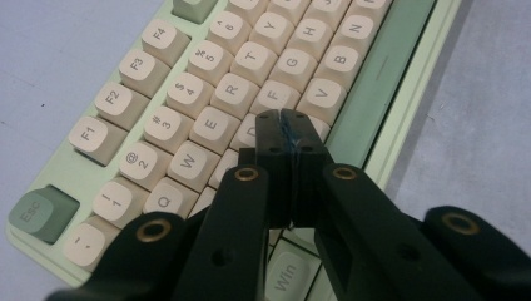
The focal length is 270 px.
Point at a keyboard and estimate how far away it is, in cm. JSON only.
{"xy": [188, 107], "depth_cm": 12.1}
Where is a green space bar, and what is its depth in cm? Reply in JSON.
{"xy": [376, 80], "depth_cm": 11.7}
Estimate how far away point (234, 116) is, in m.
0.12
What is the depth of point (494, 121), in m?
0.13
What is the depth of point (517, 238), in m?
0.12
